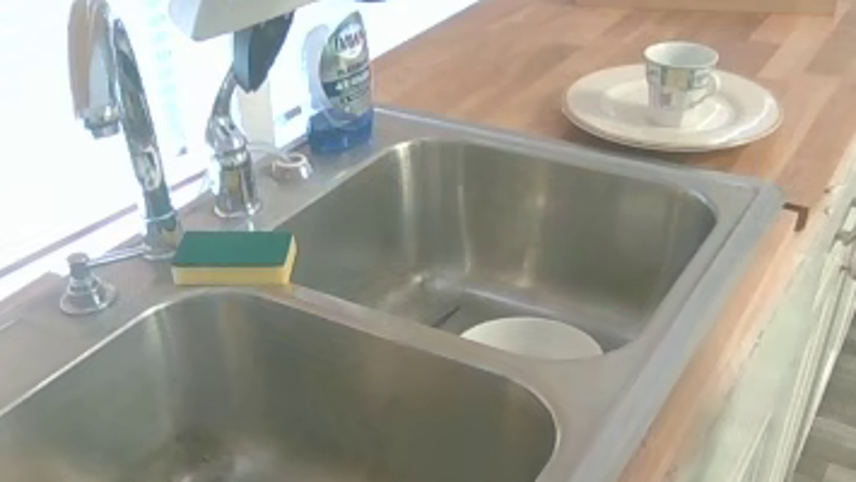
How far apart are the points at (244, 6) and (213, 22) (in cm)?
3.1
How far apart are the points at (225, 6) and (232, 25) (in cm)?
2.6
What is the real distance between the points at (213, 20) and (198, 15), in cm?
1.9
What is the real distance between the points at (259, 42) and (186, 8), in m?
0.11
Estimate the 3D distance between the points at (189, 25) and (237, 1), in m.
0.04
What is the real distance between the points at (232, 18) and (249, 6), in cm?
1.8
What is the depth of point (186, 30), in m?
0.75
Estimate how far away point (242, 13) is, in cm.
77.9
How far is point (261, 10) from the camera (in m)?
0.79
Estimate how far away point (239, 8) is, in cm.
77.2
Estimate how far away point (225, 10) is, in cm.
76.1
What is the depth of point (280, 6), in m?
0.81
